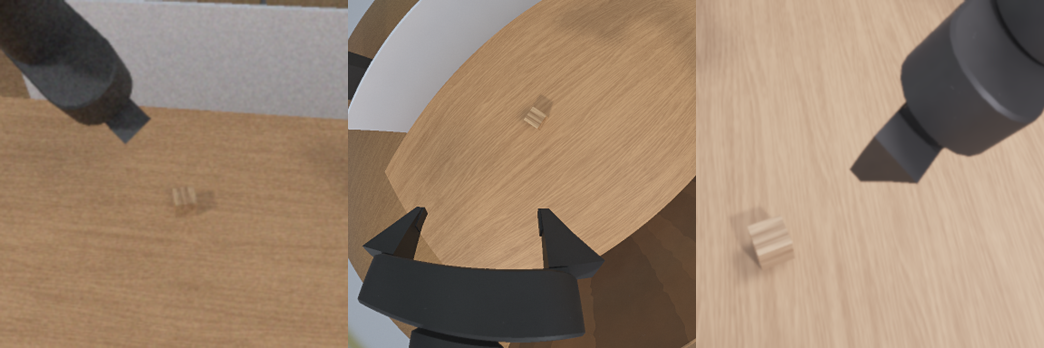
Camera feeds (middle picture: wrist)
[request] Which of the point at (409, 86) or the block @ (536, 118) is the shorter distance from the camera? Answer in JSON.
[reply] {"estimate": "block @ (536, 118)"}
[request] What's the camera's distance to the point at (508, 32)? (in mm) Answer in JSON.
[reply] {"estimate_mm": 375}
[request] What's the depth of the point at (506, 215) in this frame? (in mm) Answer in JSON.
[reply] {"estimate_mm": 431}
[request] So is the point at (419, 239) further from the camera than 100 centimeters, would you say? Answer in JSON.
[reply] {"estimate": true}
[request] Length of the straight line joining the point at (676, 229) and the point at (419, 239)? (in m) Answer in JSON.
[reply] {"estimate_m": 1.826}
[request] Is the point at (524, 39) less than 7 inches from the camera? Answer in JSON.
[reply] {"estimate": false}
